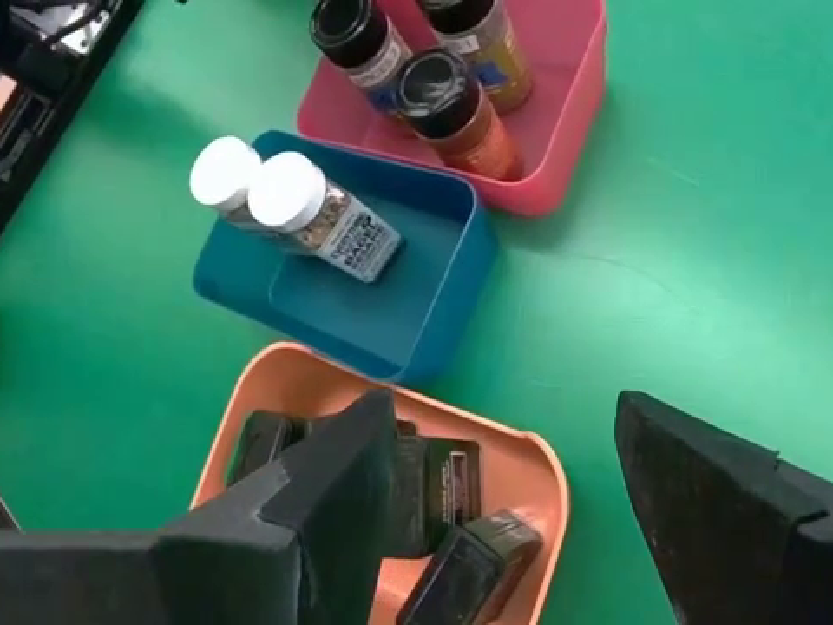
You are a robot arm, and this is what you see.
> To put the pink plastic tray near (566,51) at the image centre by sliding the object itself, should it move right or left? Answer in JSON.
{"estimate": "left"}
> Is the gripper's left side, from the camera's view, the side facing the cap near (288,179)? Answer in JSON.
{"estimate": "yes"}
